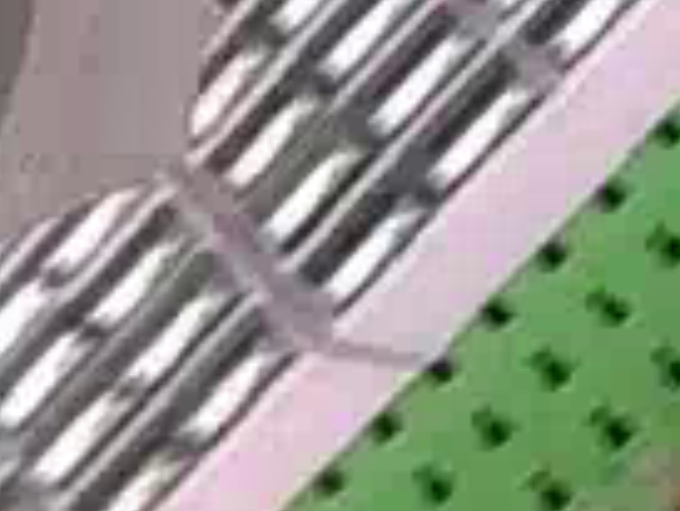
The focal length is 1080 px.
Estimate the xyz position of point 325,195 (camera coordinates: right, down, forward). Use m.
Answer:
(-0.007, -0.030, 0.534)

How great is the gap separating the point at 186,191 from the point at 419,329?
15.2cm

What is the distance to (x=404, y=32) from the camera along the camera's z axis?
539 millimetres

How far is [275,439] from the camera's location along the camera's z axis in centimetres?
57.7

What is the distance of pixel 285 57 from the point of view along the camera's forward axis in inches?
22.07

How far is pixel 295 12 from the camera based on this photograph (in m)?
0.563

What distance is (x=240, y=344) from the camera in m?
0.539

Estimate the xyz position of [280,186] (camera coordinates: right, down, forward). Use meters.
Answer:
(-0.030, -0.036, 0.549)

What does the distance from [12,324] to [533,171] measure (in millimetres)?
295

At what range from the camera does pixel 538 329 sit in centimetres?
64.3

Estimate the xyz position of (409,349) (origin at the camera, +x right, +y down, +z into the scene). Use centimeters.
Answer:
(4.0, 5.4, 62.2)

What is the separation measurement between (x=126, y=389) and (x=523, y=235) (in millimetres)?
236

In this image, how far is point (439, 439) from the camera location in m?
0.656

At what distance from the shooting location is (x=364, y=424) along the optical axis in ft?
2.182

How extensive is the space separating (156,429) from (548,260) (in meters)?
0.259

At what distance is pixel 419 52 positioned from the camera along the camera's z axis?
53.3 cm
